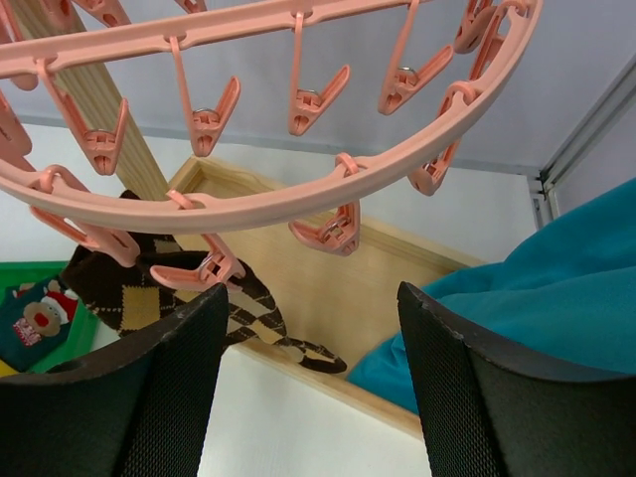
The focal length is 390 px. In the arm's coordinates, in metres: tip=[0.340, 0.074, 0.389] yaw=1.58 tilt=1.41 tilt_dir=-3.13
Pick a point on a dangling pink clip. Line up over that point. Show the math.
Dangling pink clip: at (336, 238)
Spot straight below the gripper: (310, 418)
Offset right in the image ≈ 0.012 m
Offset up in the image ≈ 0.040 m
Image right, in the arm's axes = (cos(yaw), sin(yaw)) = (cos(1.58), sin(1.58)) = (-0.009, 1.000)
Image up, in the arm's axes = (-sin(yaw), cos(yaw)) = (-1.000, -0.009)
Move = offset right × image right + offset up × image up = 0.012 × (-0.009, 1.000) + 0.040 × (-1.000, -0.009) = (-0.040, 0.012) m
New position = tip + move = (0.340, 0.074) + (-0.040, 0.012) = (0.300, 0.086) m
Distance to move = √((-0.040)² + 0.012²) = 0.042 m
Lined up already (within 0.02 m)? 0.042 ≥ 0.02, so no
